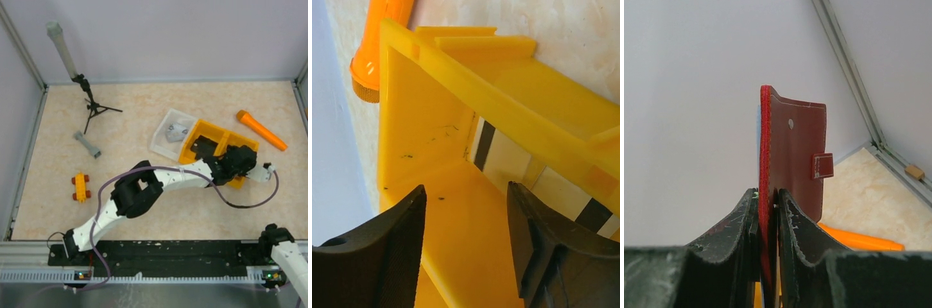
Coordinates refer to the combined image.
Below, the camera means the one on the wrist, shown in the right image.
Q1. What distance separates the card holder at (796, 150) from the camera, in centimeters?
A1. 16.2

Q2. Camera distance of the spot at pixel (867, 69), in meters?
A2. 0.691

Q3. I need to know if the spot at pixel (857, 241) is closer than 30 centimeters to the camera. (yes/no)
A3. No.

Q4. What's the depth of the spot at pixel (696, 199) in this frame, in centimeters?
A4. 87.9

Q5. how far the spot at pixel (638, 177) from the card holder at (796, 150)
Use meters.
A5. 0.765

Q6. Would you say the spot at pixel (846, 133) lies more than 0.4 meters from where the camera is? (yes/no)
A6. Yes.

